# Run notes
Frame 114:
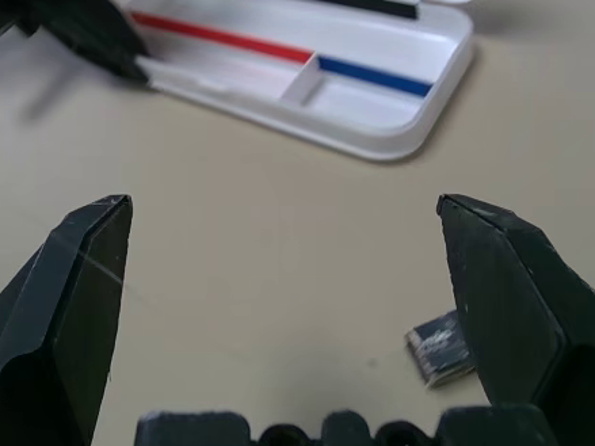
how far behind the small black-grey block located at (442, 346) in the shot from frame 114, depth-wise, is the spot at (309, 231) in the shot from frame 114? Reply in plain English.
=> Around 4.4 cm, I think.
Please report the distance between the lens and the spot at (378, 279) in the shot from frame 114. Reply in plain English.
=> Roughly 20.4 cm.
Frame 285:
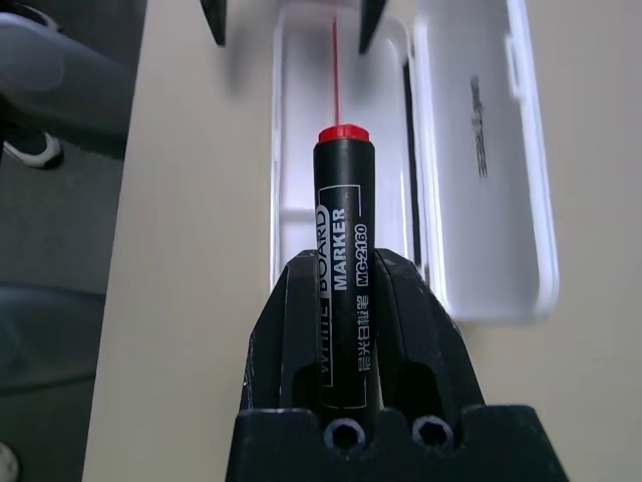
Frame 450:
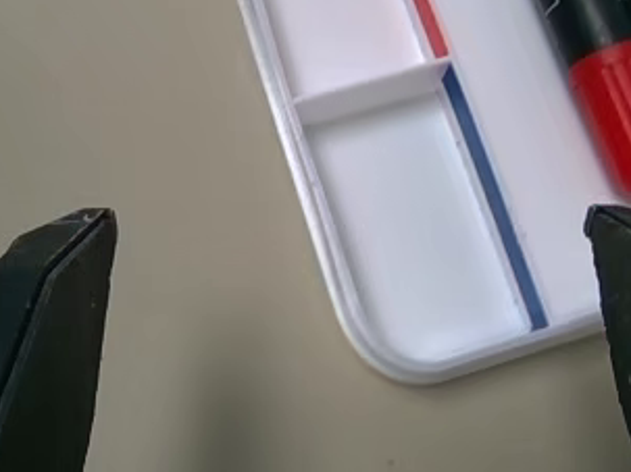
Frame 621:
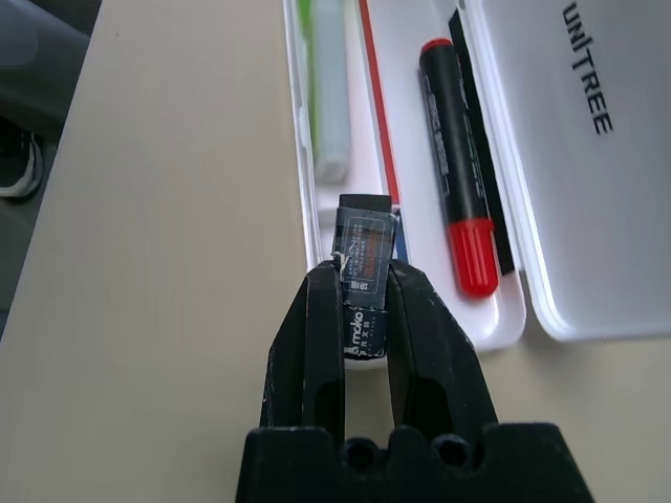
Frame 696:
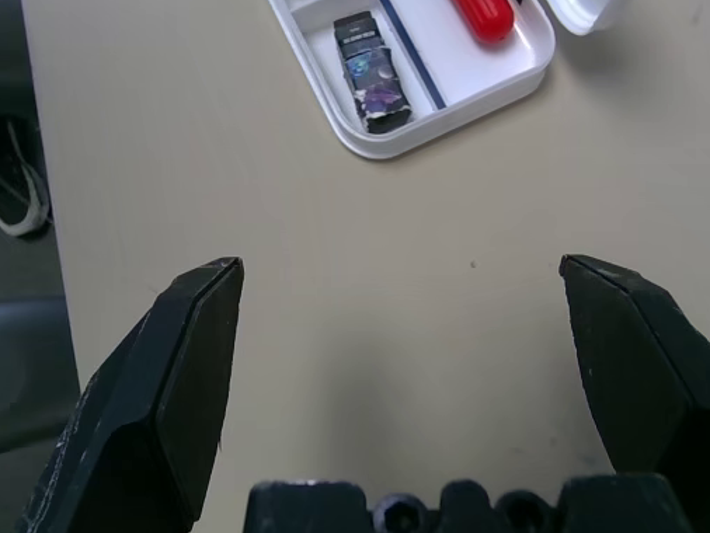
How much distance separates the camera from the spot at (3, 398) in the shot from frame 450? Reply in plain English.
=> Around 8.0 cm.
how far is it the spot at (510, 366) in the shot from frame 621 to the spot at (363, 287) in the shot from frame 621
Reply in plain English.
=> About 10.8 cm, straight-line.
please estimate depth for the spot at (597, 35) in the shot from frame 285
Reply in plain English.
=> Somewhere near 31.0 cm.
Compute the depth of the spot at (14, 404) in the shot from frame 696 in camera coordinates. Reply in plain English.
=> I'd estimate 33.5 cm.
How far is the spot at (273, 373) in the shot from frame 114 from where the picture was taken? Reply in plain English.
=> Roughly 19.0 cm from the viewpoint.
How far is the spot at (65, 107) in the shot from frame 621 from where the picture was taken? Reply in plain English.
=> About 34.4 cm from the camera.
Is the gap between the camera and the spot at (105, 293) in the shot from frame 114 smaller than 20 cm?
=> yes
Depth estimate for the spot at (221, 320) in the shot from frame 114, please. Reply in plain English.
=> I'd estimate 20.3 cm.
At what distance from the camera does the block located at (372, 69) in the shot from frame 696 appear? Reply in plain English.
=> Its depth is about 20.2 cm.
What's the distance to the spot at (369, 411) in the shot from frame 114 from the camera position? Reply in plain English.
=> The depth is 17.8 cm.
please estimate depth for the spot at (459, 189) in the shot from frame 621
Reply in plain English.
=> The spot at (459, 189) in the shot from frame 621 sits about 18.0 cm away.
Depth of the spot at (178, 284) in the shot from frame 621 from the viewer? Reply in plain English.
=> The spot at (178, 284) in the shot from frame 621 sits about 16.2 cm away.
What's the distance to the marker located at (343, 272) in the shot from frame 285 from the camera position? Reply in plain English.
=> 11.6 cm, roughly.
